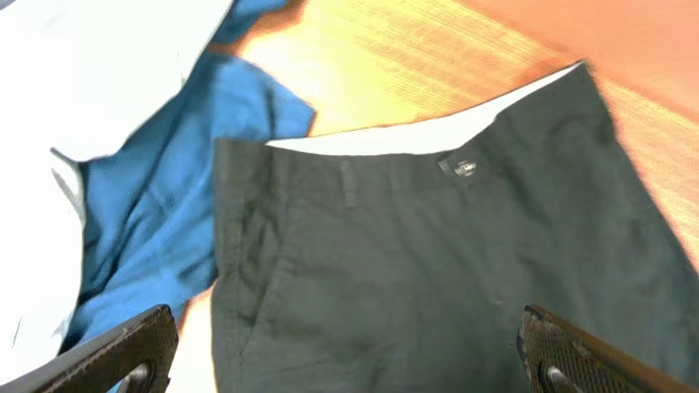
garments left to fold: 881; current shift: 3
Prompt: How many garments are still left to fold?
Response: 881 garments

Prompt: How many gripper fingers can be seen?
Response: Two gripper fingers can be seen.

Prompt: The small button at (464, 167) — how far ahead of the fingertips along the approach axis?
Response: about 0.274 meters

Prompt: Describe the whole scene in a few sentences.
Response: A dark garment with a waistband is laid out on a surface with a wood-grain look, with white fabric showing along its top edge. Blue and white cloth lies to the left, and a plain orange area fills the top right corner. The tips of two dark gripper fingers show at the bottom of the view.

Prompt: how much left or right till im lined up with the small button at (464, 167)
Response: 0.119 meters right

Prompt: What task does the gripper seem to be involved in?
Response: It seems to be handling clothes, perhaps folding or sorting them.

